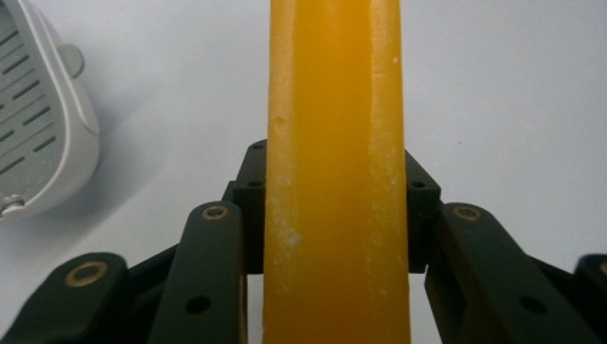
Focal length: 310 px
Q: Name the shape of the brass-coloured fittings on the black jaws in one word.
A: round
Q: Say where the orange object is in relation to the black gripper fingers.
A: between them
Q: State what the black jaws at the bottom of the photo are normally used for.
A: gripping objects
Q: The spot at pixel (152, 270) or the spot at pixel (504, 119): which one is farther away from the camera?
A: Comparing the spot at pixel (152, 270) with the spot at pixel (504, 119), the object at greater depth is the spot at pixel (504, 119).
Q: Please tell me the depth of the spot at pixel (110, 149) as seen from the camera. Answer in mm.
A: Seen from the camera, the spot at pixel (110, 149) lies at a depth of 200 mm.
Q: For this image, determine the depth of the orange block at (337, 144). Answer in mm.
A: The orange block at (337, 144) is at a depth of 74 mm.
